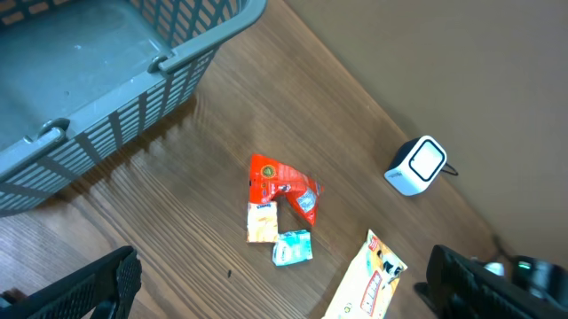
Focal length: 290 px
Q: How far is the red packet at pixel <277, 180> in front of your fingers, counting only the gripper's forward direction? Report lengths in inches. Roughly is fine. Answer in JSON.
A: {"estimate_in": 15}
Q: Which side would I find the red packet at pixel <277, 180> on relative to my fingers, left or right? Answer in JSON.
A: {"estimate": "left"}
